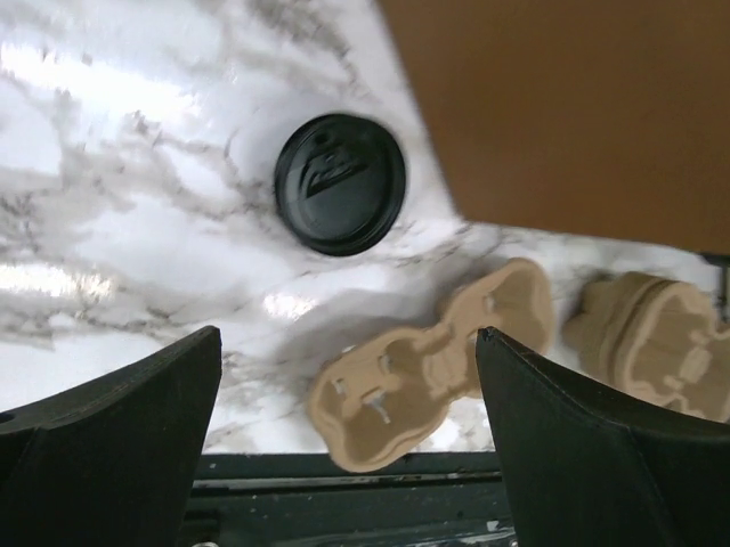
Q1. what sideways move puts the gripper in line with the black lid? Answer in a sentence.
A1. The arm's lateral step to align the jaws with the black lid is 1.1 cm to the left.

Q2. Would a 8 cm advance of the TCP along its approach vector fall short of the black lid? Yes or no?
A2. yes

